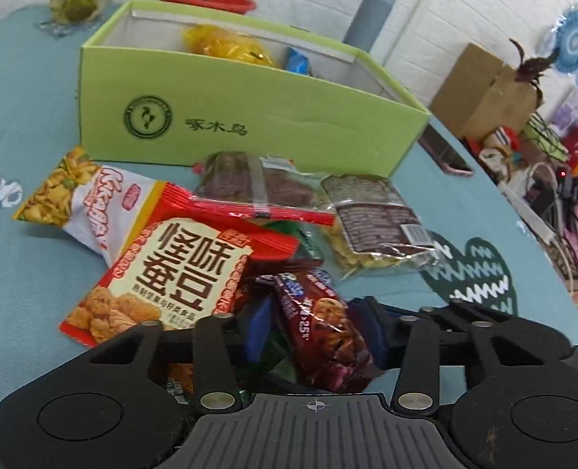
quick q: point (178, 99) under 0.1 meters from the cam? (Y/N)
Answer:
N.
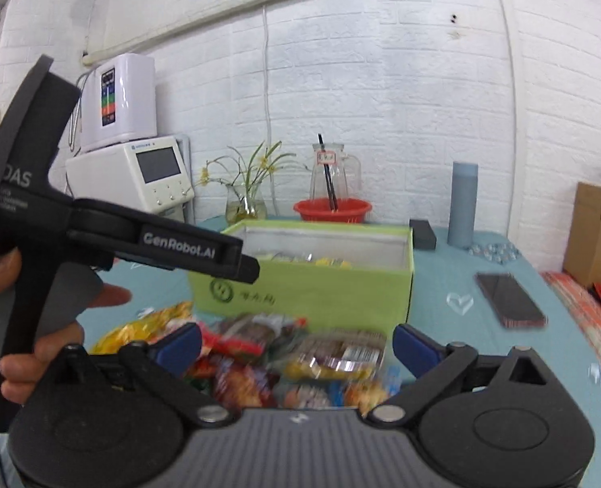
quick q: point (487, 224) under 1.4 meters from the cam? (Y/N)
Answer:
Y.
